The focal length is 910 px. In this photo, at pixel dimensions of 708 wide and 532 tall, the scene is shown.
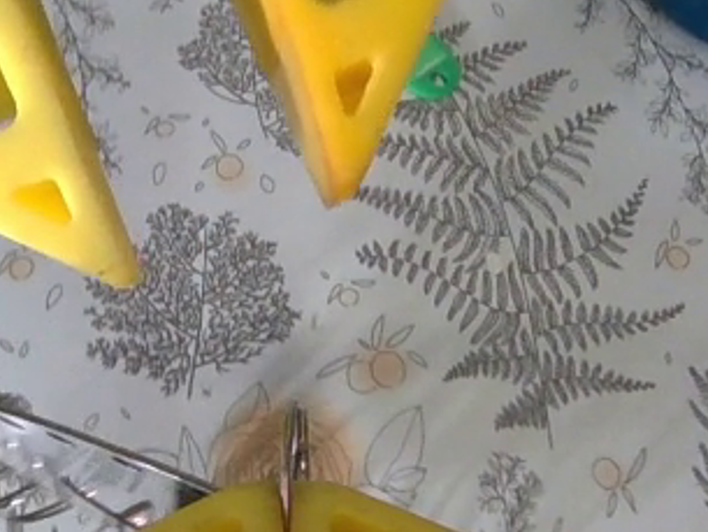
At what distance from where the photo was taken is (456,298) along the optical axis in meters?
0.281

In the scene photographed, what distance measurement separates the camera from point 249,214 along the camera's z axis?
28.5 cm

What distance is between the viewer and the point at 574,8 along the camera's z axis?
0.328 metres

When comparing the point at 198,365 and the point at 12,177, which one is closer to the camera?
the point at 12,177

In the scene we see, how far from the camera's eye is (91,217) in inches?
3.85

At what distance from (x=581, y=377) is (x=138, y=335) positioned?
0.131 meters

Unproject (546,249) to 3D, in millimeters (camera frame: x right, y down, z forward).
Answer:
(60, -6, 290)

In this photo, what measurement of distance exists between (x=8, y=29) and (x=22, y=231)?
0.072ft

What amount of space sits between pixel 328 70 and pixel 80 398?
18.4 centimetres

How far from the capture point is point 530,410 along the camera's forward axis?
27.0cm

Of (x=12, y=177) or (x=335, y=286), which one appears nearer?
(x=12, y=177)

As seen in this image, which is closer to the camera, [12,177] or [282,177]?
[12,177]

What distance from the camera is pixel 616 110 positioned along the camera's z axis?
31.3 centimetres

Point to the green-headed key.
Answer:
(430,73)

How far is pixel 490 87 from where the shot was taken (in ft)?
1.023

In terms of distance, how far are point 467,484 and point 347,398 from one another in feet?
0.133

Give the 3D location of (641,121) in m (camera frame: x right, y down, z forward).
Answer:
(0.097, -0.049, 0.312)

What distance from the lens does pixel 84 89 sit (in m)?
0.296
